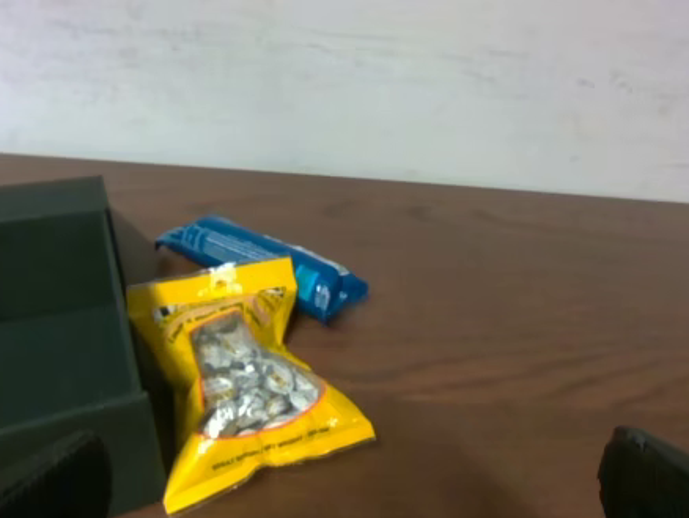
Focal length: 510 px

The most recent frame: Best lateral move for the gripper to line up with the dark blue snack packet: left.
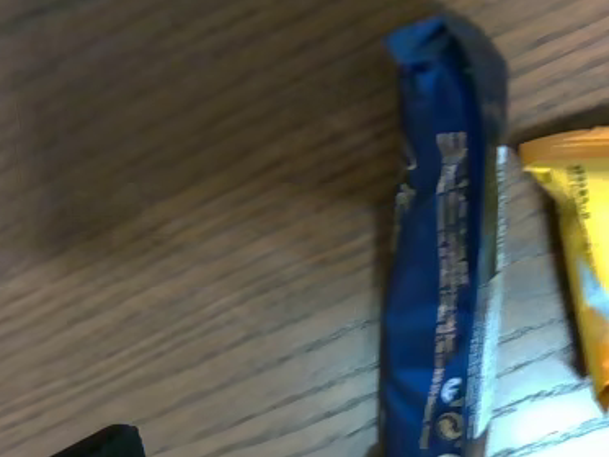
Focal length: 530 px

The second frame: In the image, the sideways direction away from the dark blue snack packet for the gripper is left.
